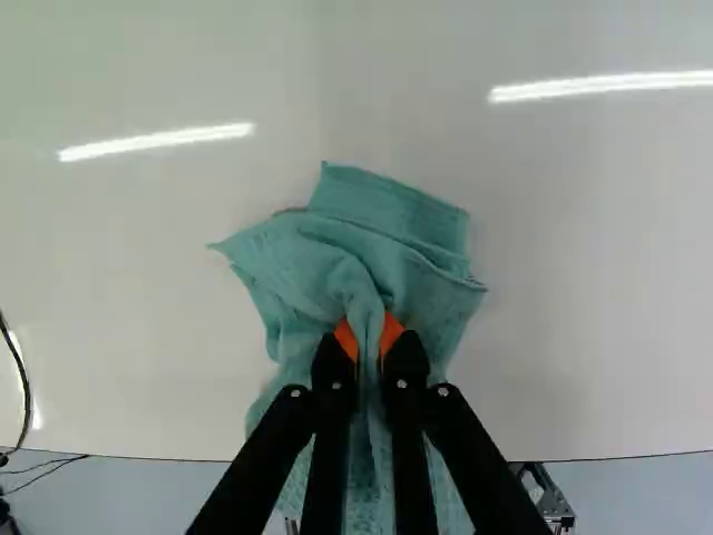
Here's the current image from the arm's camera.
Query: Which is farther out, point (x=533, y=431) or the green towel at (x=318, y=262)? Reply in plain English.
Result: Point (x=533, y=431) is deeper.
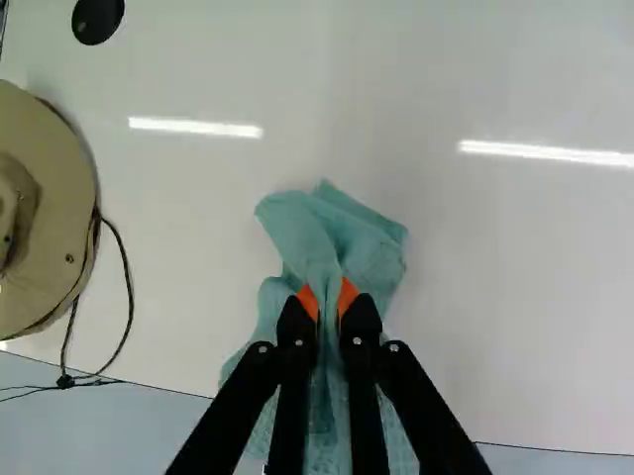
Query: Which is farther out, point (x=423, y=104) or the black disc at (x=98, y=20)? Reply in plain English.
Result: The black disc at (x=98, y=20) is deeper.
